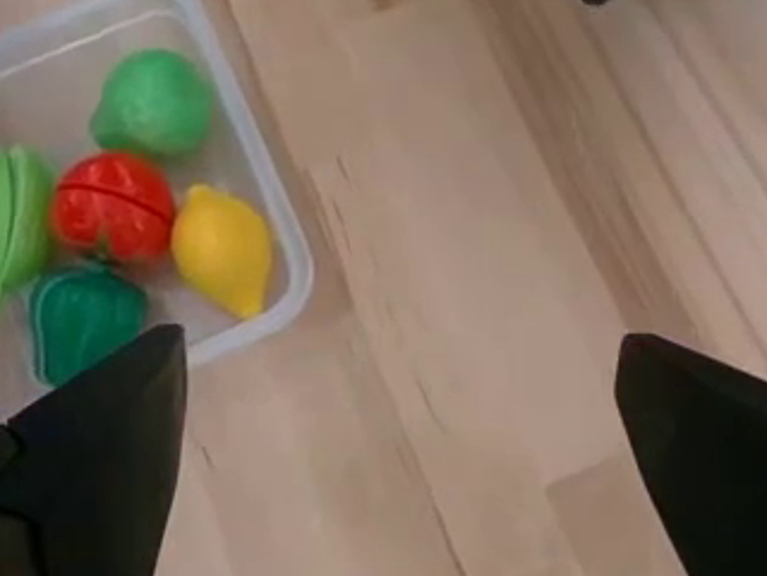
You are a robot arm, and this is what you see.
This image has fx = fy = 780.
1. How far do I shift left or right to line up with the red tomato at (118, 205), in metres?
left: 0.098
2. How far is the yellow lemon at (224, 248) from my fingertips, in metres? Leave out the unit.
0.233
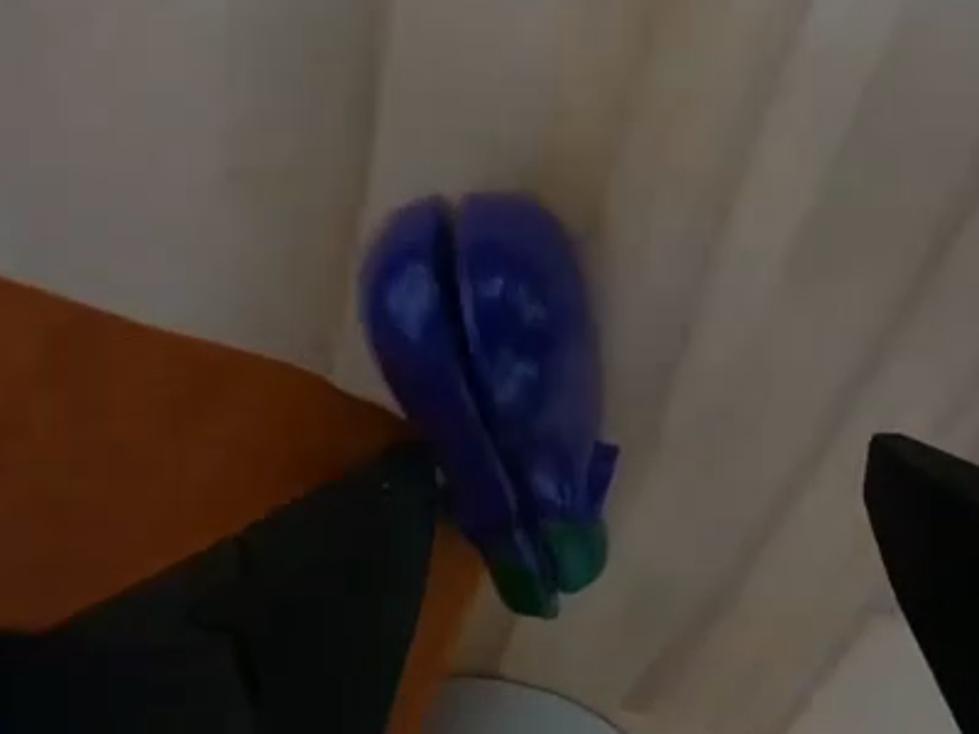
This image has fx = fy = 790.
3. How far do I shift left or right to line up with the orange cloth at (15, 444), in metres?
left: 0.078
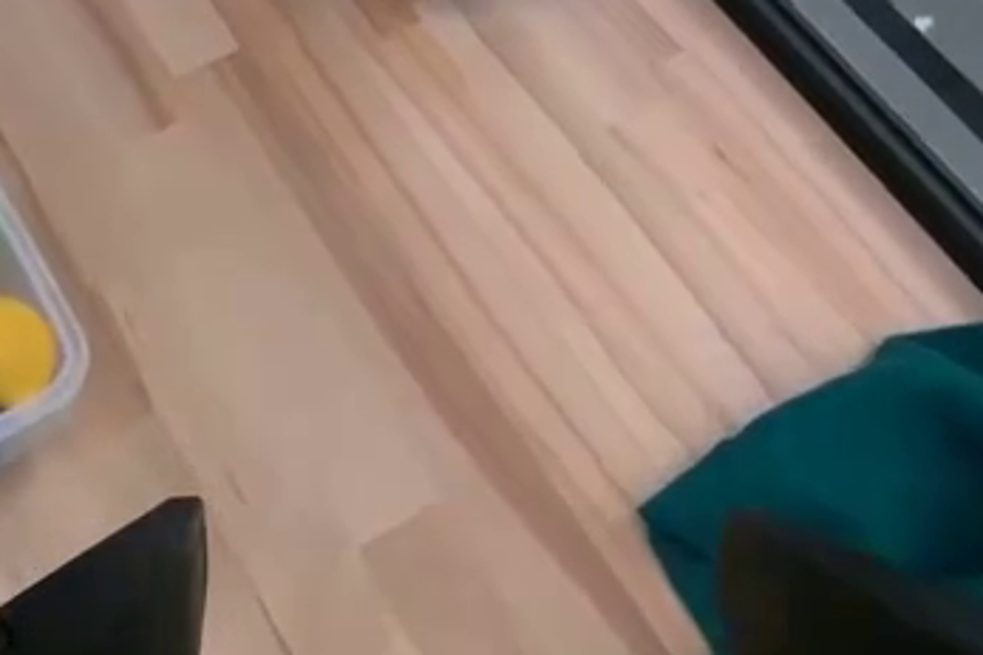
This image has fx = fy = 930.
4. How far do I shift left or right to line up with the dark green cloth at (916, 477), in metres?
right: 0.228
